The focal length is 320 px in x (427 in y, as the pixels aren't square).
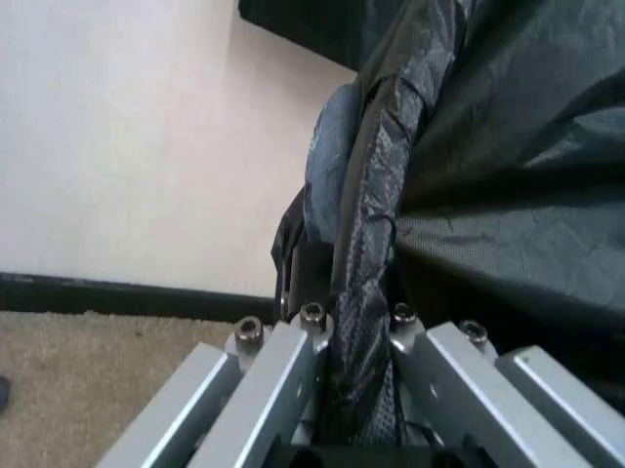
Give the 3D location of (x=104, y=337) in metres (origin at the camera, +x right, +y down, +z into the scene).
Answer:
(-0.322, 0.120, 0.494)

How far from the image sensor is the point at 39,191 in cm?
40.6

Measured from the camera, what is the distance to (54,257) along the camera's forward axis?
1.486 ft

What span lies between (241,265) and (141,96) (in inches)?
10.08

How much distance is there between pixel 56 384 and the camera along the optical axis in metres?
0.428

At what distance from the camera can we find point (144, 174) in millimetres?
437

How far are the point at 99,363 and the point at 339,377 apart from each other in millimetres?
508

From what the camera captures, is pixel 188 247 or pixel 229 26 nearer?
pixel 229 26

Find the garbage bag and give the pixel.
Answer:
(366, 253)

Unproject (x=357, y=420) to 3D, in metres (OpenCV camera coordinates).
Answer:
(0.013, 0.038, 0.088)

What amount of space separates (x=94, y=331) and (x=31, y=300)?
0.088 m

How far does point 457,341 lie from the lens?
0.080m

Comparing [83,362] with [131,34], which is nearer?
[131,34]

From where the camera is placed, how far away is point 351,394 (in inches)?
3.50

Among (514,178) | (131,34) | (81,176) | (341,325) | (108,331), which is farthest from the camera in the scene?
(108,331)

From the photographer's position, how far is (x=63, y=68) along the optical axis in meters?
0.355

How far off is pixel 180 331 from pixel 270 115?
32.5cm

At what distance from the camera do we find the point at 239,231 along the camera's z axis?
20.73 inches
